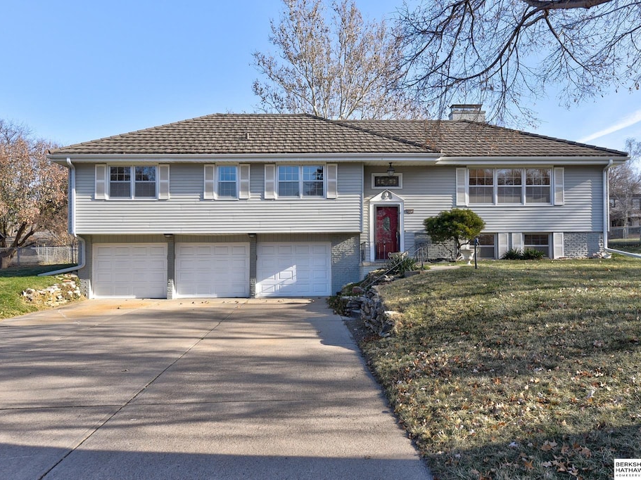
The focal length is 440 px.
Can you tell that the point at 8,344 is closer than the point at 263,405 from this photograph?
No

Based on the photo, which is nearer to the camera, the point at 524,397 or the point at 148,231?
the point at 524,397

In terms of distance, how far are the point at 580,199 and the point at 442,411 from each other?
15551mm

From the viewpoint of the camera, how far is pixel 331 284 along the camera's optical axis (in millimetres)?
16151

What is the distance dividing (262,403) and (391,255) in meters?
10.3

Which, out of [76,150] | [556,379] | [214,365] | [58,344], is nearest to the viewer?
[556,379]

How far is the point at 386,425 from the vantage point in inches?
172

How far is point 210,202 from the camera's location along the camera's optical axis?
1595cm

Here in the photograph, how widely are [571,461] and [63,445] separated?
4.24 m

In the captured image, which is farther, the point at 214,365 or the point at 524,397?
the point at 214,365

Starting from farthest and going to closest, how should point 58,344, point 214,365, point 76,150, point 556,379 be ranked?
point 76,150 > point 58,344 > point 214,365 > point 556,379

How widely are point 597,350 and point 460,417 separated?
89.4 inches

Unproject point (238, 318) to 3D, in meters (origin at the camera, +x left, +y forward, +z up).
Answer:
(2.07, 11.27, -1.97)

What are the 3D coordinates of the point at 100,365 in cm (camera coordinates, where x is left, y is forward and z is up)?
(329, 678, -188)

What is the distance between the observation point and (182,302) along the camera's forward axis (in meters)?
15.2

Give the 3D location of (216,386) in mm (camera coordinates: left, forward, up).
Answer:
(1319, 5680, -1867)

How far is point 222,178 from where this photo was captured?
16.1m

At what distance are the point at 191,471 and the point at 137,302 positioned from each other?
12.9 meters

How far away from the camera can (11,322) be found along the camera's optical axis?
1124cm

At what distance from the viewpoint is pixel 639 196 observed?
5678cm

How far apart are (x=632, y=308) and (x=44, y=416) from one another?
7846 millimetres

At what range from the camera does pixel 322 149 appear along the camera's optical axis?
51.5 ft

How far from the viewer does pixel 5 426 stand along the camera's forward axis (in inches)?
181
